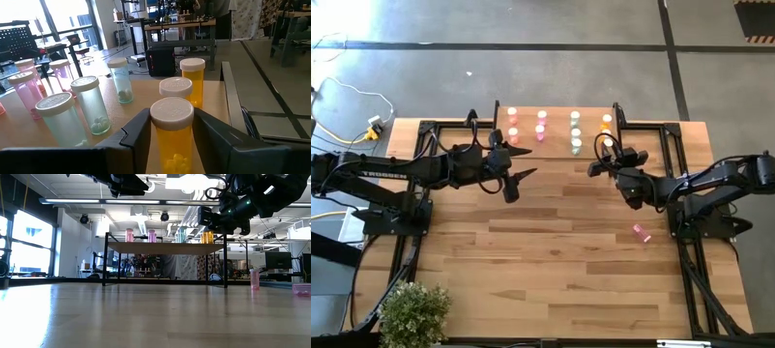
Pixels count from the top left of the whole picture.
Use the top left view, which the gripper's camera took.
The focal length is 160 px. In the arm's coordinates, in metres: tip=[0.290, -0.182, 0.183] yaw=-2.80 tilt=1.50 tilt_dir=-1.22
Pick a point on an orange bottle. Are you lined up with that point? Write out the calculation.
Orange bottle: at (171, 133)
Where the gripper would land if lowered straight down: (173, 113)
Gap right in the image: about -0.003 m
Gap up in the image: about -0.021 m
Image right, in the arm's axes = (cos(yaw), sin(yaw)) = (cos(-2.80), sin(-2.80)) = (-0.942, -0.335)
Image up, in the arm's axes = (-sin(yaw), cos(yaw)) = (0.335, -0.942)
Move = gap right * image right + gap up * image up = -0.003 * (-0.942, -0.335) + (-0.021) * (0.335, -0.942) = (-0.004, 0.021) m
New position = tip + move = (0.290, -0.182) + (-0.004, 0.021) = (0.286, -0.161) m
Distance to move = sqrt((-0.004)^2 + 0.021^2) = 0.021 m
Lined up (within 0.02 m)? 0.021 >= 0.02, so no
